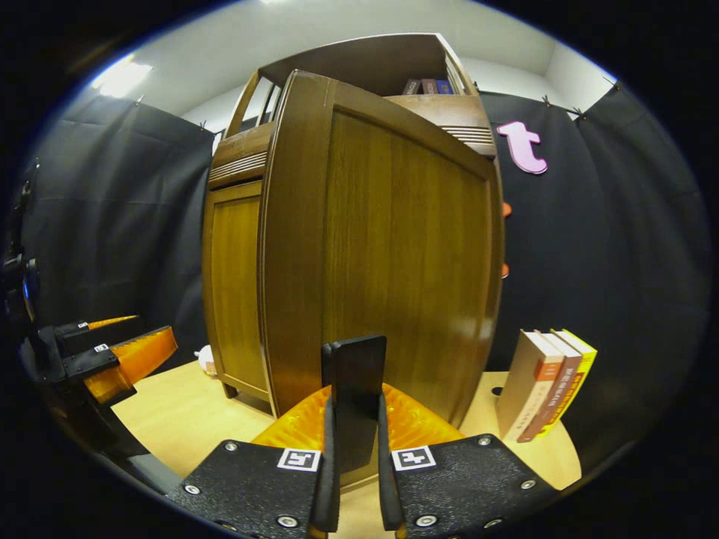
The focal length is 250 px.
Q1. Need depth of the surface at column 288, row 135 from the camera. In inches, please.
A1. It's roughly 4.7 in from the lens.

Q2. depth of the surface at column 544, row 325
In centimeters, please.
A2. The surface at column 544, row 325 sits about 69.8 cm away.

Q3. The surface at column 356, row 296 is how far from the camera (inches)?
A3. Looks like 6.5 in.

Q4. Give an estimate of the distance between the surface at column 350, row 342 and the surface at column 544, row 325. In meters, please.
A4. About 0.945 m.

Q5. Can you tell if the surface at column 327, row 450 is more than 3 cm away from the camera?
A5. Yep

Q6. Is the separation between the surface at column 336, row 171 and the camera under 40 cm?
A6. Yep

